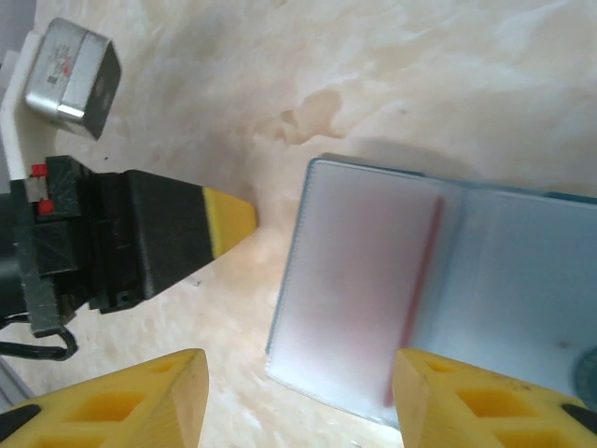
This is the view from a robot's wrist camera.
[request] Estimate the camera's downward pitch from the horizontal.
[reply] 51 deg
